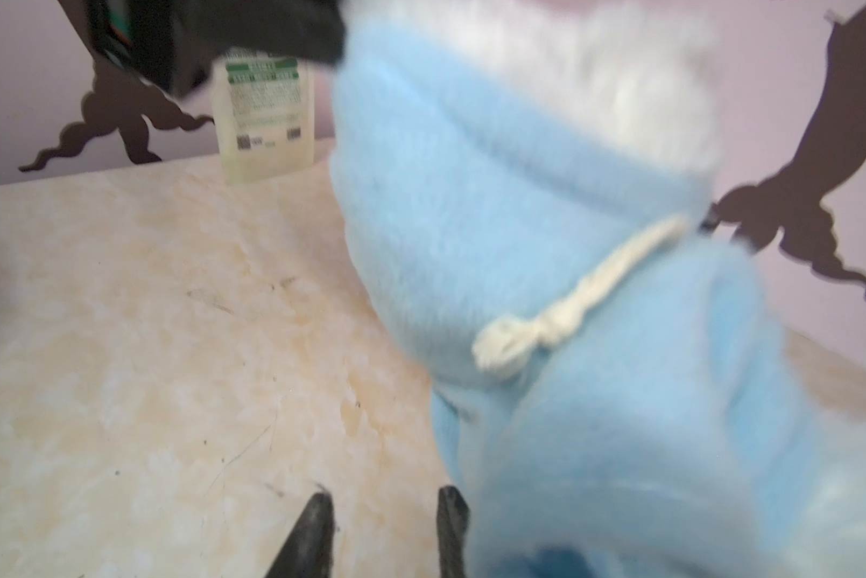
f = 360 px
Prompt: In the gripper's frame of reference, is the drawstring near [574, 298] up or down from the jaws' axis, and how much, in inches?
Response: 2.2in up.

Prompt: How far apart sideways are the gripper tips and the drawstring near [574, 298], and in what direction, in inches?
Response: 1.5in to the right.

